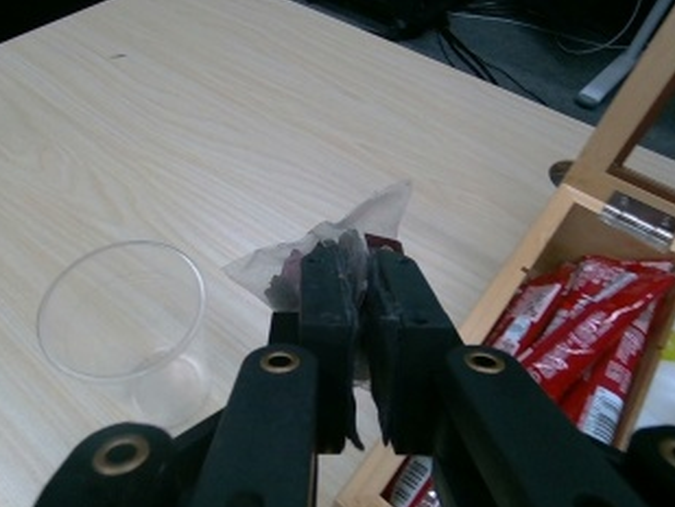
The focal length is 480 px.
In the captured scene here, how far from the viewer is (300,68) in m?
0.491

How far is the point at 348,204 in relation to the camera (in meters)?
0.377

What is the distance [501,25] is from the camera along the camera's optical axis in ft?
6.540

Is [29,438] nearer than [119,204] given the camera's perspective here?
Yes

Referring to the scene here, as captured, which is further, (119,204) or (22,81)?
(22,81)

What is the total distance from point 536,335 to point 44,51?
1.750 ft

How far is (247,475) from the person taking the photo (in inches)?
2.02

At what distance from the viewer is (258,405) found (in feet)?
0.204

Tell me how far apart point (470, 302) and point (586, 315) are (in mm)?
105

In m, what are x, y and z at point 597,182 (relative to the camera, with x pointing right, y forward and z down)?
(0.154, 0.291, -0.042)

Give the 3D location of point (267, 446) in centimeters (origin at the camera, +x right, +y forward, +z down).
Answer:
(-0.8, 5.5, 2.3)

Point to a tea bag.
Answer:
(383, 215)

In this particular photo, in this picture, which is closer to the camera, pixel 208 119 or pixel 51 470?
pixel 51 470

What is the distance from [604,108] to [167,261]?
1807 mm

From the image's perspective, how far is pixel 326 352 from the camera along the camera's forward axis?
0.260ft

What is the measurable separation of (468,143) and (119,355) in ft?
1.118

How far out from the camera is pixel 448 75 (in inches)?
19.87

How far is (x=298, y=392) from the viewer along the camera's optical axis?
65 mm
